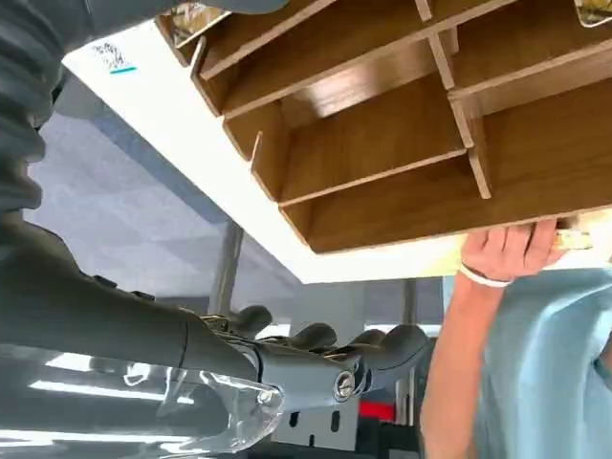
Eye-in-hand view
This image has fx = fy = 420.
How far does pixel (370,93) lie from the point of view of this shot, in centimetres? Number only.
21.7

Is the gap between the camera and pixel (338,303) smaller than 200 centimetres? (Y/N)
Y.

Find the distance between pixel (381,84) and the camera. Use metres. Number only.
0.212

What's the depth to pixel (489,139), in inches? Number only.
7.9

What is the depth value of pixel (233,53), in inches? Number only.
7.0

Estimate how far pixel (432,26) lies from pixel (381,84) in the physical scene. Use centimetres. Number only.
7.0

